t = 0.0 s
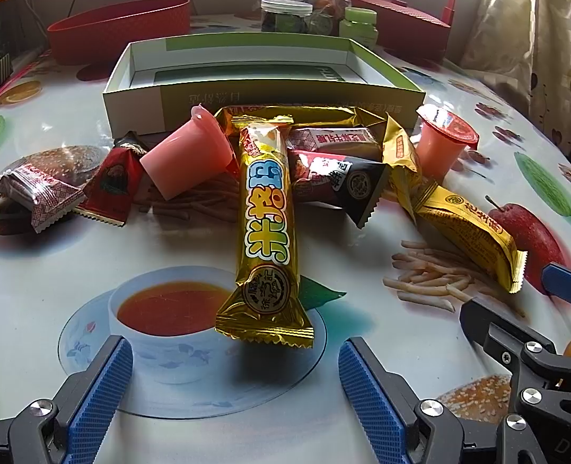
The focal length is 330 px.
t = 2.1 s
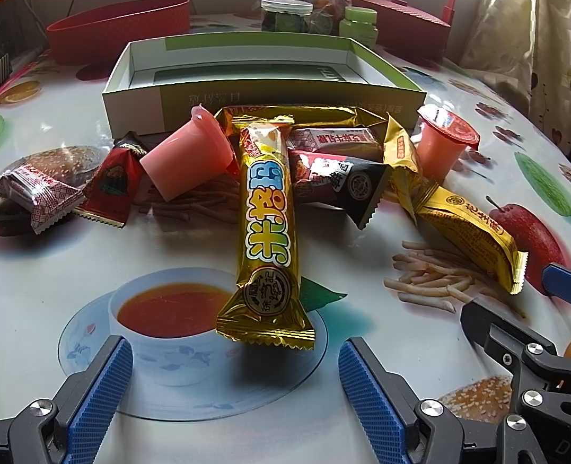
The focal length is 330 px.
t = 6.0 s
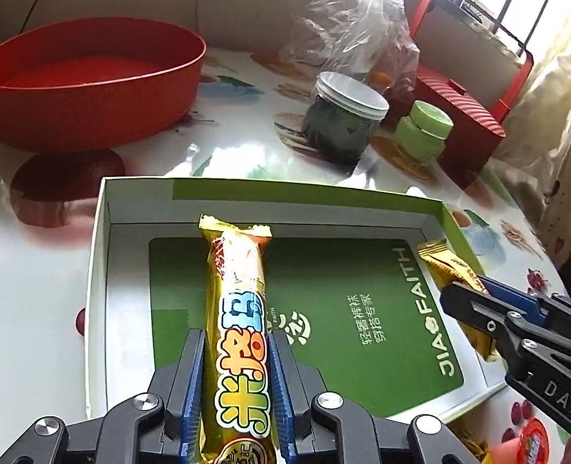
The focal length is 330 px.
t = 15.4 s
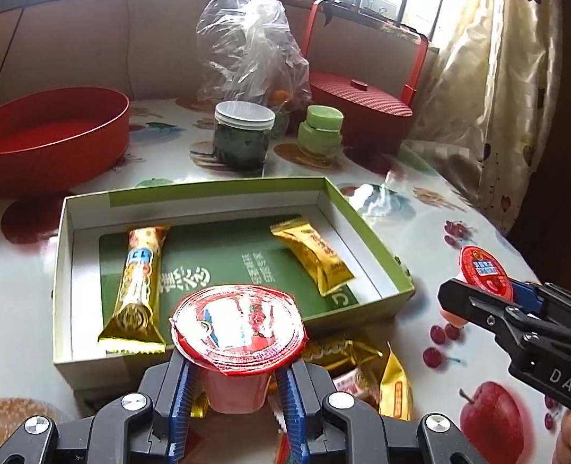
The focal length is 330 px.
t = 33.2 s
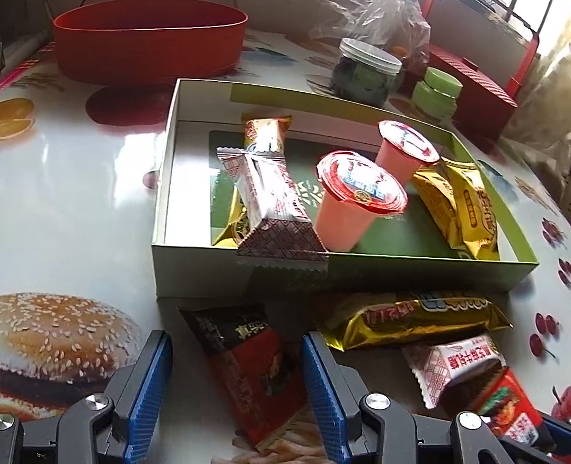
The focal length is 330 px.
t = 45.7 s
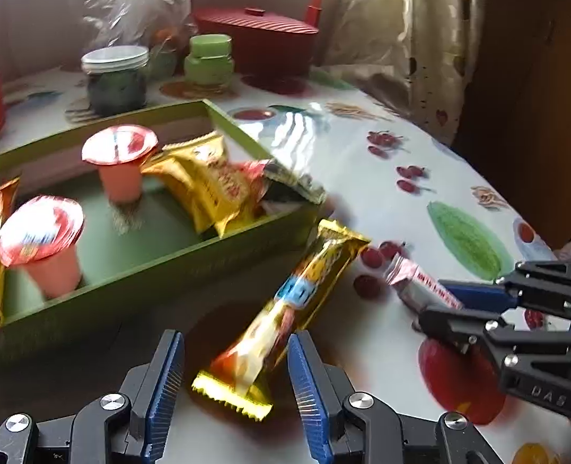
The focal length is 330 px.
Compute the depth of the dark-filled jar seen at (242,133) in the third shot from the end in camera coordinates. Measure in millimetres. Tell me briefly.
Roughly 353 millimeters.
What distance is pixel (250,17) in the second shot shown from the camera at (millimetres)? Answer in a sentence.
It's about 517 millimeters away.
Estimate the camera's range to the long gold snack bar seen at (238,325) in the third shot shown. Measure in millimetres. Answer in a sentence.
I'd estimate 107 millimeters.
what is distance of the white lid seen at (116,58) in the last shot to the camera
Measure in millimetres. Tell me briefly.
Somewhere near 254 millimeters.
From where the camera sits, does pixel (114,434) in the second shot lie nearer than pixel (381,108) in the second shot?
Yes.
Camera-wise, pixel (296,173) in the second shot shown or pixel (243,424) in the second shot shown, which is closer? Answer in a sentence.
It's pixel (243,424) in the second shot shown.
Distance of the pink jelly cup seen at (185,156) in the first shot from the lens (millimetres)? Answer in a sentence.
The camera is 154 millimeters from the pink jelly cup seen at (185,156) in the first shot.
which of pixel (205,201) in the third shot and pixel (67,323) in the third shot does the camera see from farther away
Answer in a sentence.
Pixel (205,201) in the third shot sits farther back.
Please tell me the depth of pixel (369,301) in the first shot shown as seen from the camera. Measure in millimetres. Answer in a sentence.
It's about 142 millimeters away.
